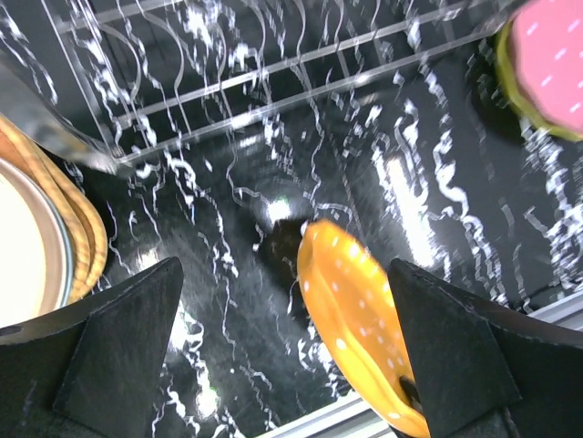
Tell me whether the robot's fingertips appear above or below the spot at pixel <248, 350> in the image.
above
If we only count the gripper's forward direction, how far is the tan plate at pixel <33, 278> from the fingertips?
about 5.4 cm
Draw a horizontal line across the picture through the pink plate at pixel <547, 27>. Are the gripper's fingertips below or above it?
below
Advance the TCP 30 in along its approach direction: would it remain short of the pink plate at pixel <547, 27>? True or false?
false
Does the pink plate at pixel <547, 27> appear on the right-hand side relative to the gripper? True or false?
true
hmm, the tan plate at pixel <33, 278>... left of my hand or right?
left
